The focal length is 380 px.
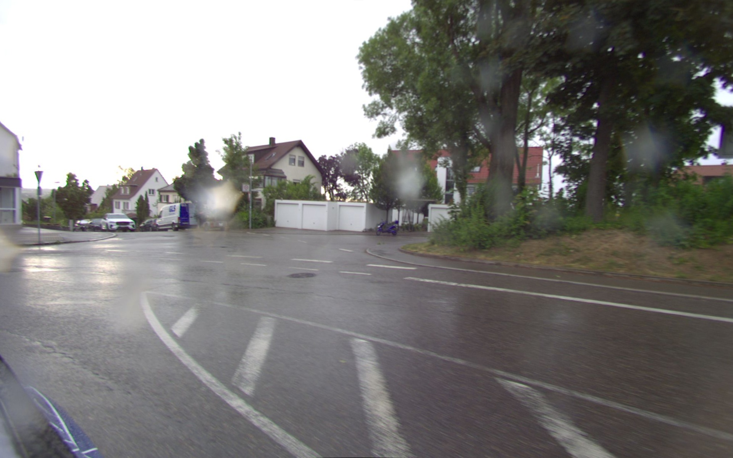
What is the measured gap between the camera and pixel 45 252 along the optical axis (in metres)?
15.9

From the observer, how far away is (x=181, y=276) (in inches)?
379

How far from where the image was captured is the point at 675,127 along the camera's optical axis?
15609 mm

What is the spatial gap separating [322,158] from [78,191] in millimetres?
28853

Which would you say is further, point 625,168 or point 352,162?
point 352,162

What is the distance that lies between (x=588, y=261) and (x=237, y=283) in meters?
8.41

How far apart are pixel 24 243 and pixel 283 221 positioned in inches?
791

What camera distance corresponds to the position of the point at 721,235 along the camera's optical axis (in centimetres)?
838

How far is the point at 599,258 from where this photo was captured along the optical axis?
9.33 meters

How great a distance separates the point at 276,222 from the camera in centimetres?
3682

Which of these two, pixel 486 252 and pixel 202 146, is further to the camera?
pixel 202 146

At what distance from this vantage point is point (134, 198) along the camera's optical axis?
7624cm

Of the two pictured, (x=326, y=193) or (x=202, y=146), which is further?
(x=326, y=193)

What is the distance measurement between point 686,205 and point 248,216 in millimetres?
30217

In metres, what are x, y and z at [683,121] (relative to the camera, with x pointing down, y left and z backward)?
(-3.55, -11.11, -13.11)

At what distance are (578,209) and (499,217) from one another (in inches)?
130

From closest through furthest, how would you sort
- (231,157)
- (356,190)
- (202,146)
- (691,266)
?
(691,266)
(202,146)
(231,157)
(356,190)

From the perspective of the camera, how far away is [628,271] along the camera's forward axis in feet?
27.4

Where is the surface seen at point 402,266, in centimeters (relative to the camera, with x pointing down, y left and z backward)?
(110, -120, -1090)

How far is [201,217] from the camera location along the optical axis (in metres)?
34.4

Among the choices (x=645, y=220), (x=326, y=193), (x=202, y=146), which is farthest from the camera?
(x=326, y=193)

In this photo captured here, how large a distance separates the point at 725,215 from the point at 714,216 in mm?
564

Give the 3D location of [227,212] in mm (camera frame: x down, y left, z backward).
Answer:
(-1407, 12704, -36264)
